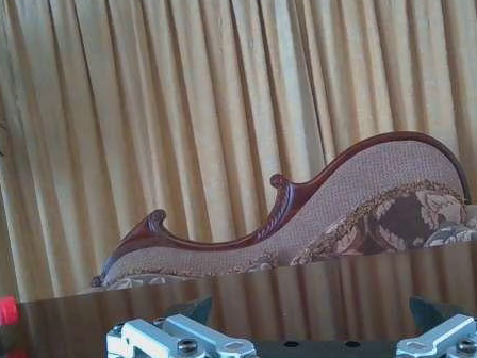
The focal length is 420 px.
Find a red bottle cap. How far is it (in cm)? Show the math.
Location: (5, 306)
Endpoints: (4, 298), (8, 324)
Size in pixels = √((8 - 4)² + (324 - 298)²) = 26 px
Real size ≈ 3.1 cm
Depth = focal length × real size / size in pixels = 420 × 3.1 / 26 = 50.1 cm
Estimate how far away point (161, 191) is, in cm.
233.8
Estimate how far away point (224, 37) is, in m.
2.283
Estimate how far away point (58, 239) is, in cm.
237.2
